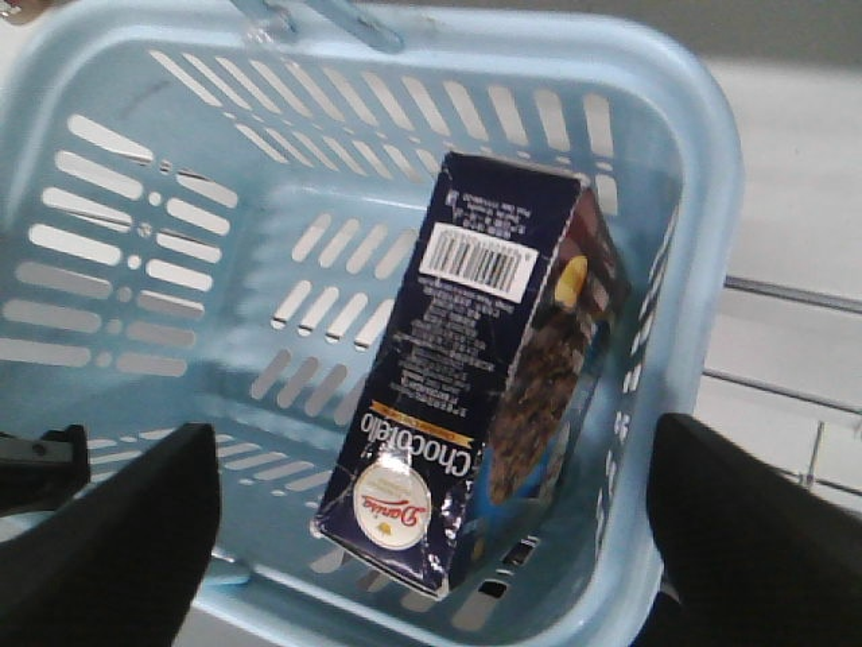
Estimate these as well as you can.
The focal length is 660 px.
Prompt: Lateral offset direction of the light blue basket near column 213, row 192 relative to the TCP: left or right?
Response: left

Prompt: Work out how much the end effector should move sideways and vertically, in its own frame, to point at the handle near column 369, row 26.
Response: left 1.8 cm, up 7.7 cm

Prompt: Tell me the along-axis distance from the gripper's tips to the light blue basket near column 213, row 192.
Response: 26.7 cm

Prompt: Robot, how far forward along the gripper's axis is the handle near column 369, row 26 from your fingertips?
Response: 13.1 cm

